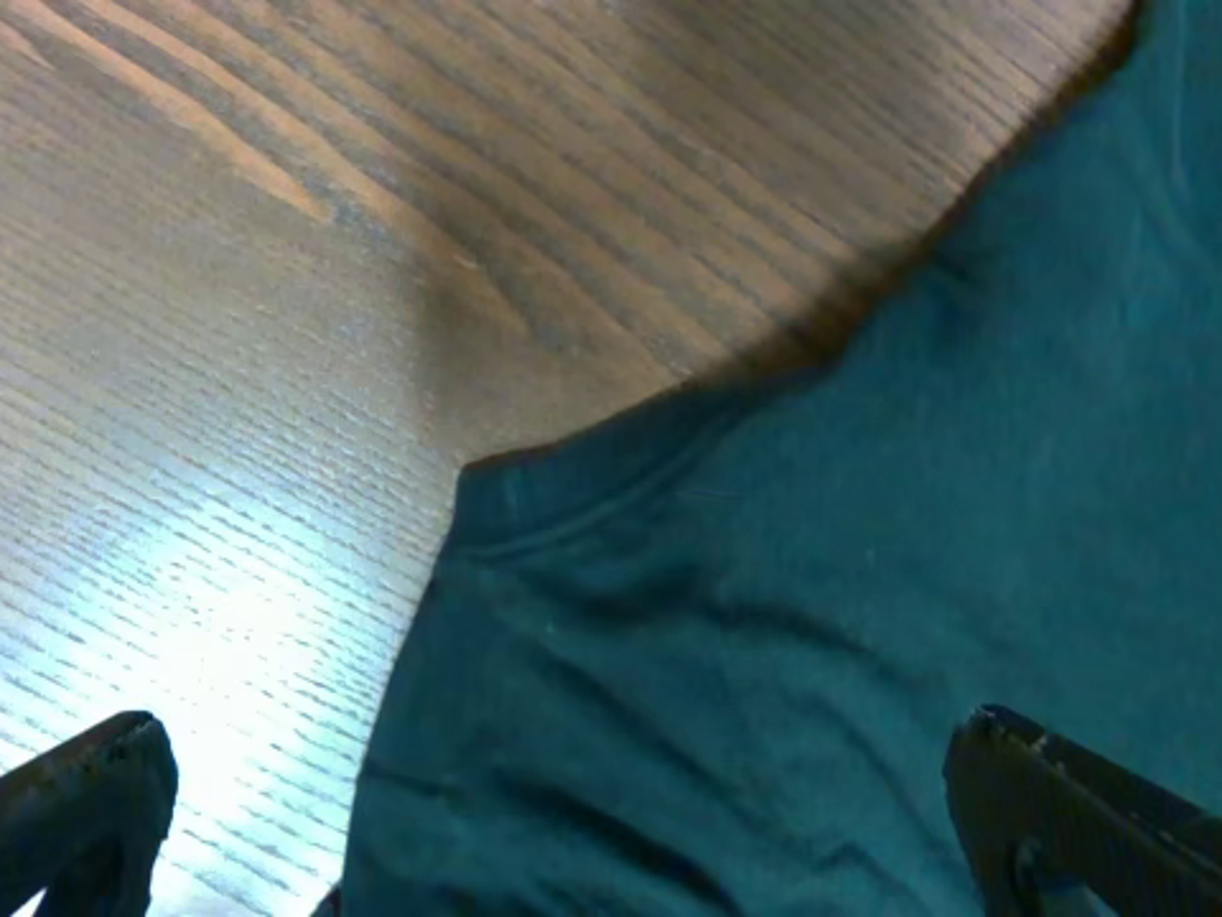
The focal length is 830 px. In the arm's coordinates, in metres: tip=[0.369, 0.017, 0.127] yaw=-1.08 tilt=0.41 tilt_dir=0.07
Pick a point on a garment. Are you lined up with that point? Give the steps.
Garment: pixel (1029, 513)
Going straight down, the gripper lands at: (474, 539)
Error right in the image: about 0.171 m
Error up in the image: about 0.004 m
Image right, in the arm's axes = (cos(yaw), sin(yaw)) = (cos(-1.08), sin(-1.08)) = (0.471, -0.882)
Image up, in the arm's axes = (-sin(yaw), cos(yaw)) = (0.882, 0.471)
Move = error right * image right + error up * image up = 0.171 * (0.471, -0.882) + 0.004 * (0.882, 0.471) = (0.084, -0.149) m
Goal = tip + move = (0.369, 0.017) + (0.084, -0.149) = (0.453, -0.132) m
Length of the move = sqrt(0.084^2 + (-0.149)^2) = 0.171 m
Lined up (within 0.02 m)? 0.171 >= 0.02, so no
